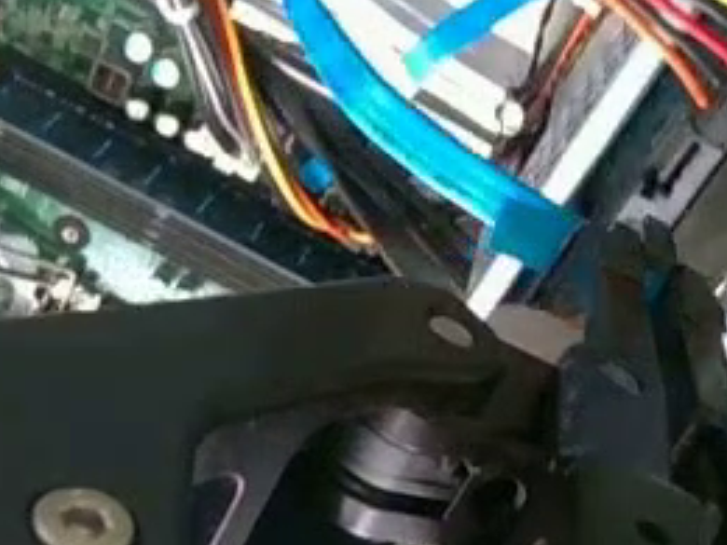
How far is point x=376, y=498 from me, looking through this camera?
0.107 m
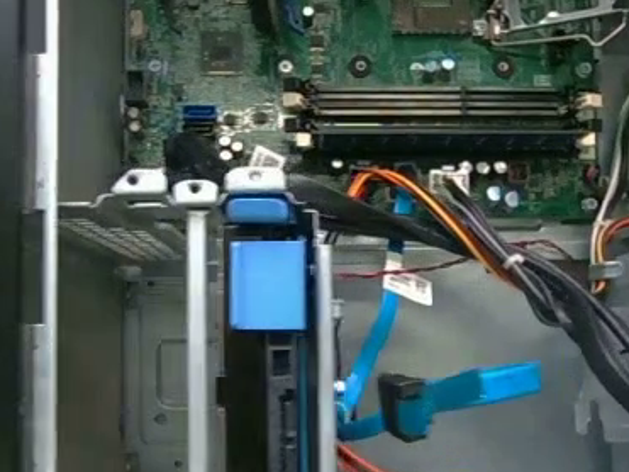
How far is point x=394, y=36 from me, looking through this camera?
0.360 m
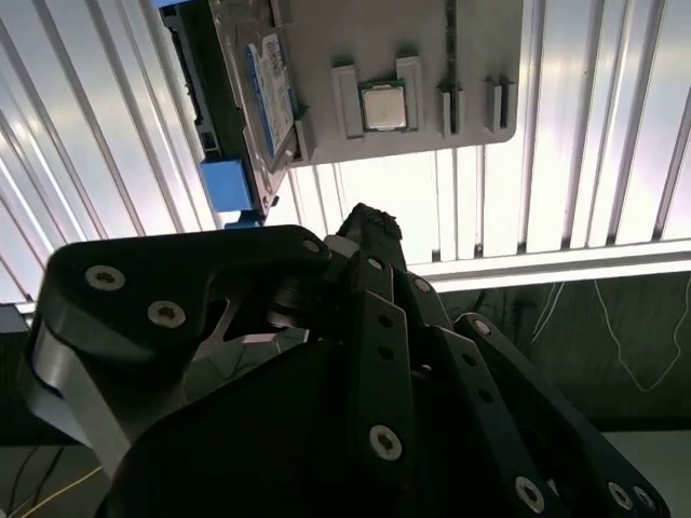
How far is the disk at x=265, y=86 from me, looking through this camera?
0.241 m
